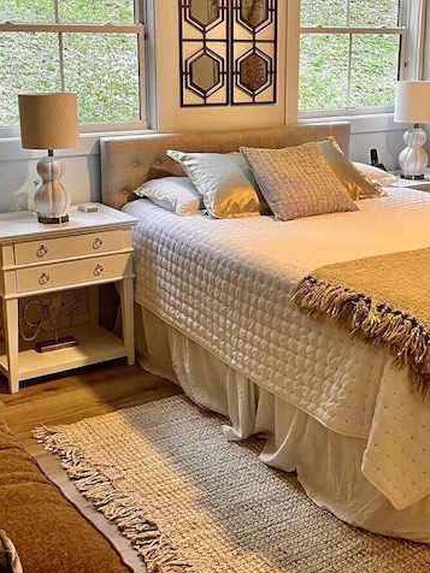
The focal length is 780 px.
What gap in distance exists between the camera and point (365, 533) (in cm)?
238

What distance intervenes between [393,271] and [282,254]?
1.49 ft

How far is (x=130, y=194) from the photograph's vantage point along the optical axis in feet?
12.5

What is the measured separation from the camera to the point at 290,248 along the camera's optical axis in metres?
2.88

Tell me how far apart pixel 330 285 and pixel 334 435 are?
468 millimetres

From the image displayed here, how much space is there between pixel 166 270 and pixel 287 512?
48.3 inches

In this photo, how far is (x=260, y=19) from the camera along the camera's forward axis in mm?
4096

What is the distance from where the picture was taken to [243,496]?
2.58 meters

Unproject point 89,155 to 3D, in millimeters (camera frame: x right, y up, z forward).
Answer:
(-616, 643, 3772)

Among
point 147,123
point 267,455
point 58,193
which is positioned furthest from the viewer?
point 147,123

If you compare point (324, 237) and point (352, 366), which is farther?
point (324, 237)

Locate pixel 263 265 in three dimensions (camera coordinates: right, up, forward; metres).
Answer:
(0.17, 0.08, 2.76)

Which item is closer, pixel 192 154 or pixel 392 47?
pixel 192 154

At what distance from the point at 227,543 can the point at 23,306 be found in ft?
5.85

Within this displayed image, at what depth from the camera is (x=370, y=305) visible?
89.7 inches

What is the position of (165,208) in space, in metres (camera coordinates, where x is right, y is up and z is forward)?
(-0.23, 0.37, 3.62)

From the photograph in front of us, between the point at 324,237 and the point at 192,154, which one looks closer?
the point at 324,237

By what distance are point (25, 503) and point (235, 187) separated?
2138mm

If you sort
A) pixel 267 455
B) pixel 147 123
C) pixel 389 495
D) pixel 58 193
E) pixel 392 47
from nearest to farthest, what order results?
pixel 389 495 → pixel 267 455 → pixel 58 193 → pixel 147 123 → pixel 392 47

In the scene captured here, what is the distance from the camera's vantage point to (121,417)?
3.14 m

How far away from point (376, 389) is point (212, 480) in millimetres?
740

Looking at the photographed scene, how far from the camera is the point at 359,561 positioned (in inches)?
88.9

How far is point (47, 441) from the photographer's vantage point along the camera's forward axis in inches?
115
